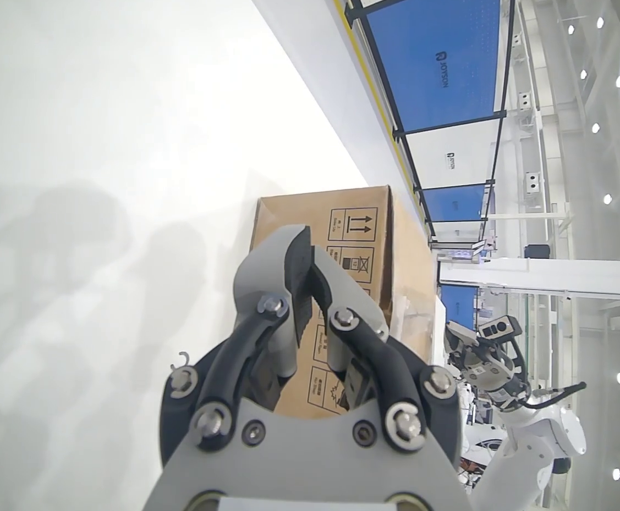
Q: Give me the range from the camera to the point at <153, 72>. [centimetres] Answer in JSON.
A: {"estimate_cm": 21.0}
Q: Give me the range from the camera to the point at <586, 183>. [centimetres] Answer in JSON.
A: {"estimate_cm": 444.5}
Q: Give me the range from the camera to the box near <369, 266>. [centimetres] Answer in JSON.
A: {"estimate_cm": 22.7}
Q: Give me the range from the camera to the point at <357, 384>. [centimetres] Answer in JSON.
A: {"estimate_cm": 8.5}
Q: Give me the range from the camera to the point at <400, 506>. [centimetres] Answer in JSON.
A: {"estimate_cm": 4.9}
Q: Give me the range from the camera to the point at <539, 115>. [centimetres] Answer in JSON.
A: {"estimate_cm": 436.0}
